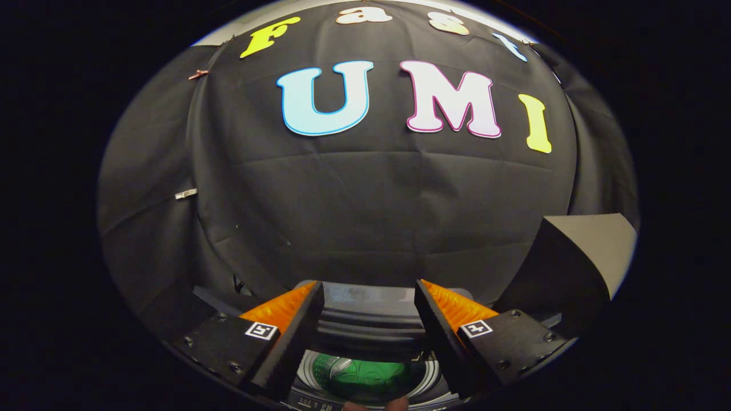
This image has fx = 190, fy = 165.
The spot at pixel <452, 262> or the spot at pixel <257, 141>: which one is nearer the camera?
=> spot at pixel <257, 141>
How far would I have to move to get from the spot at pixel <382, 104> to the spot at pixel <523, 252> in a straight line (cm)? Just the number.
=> 68.5
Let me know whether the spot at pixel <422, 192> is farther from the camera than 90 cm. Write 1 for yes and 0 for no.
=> 0
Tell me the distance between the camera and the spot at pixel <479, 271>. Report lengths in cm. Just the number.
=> 50.6
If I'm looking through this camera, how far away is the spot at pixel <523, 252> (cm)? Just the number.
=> 48.1
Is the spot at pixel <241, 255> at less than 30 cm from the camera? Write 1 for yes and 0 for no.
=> 0
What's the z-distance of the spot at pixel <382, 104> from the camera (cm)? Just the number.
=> 35.5
